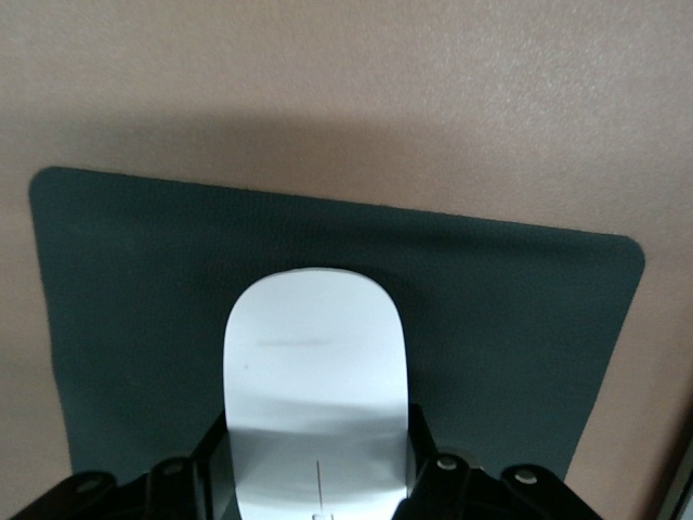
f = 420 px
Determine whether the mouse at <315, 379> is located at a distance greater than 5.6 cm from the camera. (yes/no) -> Yes
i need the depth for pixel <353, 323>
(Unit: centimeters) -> 13.7 cm
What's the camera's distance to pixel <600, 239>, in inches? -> 5.4 in
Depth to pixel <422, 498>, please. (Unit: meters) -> 0.093 m
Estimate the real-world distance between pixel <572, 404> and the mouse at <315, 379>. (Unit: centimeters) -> 9.9 cm
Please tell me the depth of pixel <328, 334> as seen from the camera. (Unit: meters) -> 0.137 m
